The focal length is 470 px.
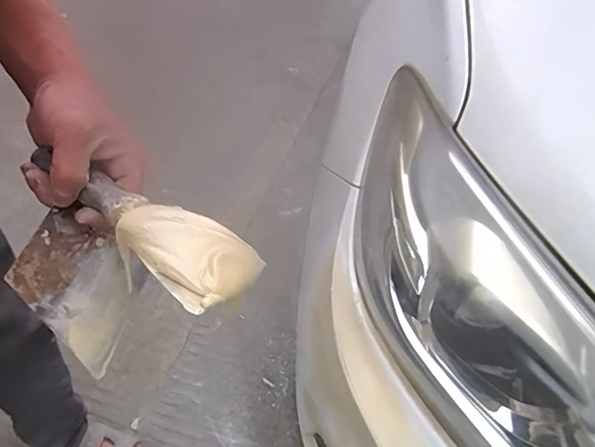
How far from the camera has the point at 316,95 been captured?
6.929ft

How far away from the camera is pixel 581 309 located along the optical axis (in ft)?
1.011

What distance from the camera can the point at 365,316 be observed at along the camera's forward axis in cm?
44.5

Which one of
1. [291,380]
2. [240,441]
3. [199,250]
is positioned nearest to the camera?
[199,250]

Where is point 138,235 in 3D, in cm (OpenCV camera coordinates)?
(-10.3, 0.8, 29.8)

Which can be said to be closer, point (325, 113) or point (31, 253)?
point (31, 253)

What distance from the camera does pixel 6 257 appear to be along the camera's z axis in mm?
613

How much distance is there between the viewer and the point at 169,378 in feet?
3.352

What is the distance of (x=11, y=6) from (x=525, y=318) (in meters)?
0.432

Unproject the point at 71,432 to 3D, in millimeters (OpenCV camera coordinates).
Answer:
(-402, 372, 809)

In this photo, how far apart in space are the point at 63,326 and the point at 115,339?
3.6 cm

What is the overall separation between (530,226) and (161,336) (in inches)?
36.69

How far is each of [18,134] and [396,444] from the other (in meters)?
1.719

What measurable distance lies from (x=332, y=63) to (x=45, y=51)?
203.5 centimetres

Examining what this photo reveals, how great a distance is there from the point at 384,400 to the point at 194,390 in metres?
0.699

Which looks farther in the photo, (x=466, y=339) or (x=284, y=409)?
(x=284, y=409)

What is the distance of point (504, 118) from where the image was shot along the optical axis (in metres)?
0.814

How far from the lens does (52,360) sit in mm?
738

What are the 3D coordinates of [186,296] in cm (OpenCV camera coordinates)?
(-6.7, 4.4, 28.0)

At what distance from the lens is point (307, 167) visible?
1.702m

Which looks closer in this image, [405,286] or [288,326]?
[405,286]

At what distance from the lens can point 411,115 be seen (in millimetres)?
461

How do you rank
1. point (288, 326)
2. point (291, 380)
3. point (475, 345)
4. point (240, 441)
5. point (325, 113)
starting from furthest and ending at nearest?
point (325, 113), point (288, 326), point (291, 380), point (240, 441), point (475, 345)
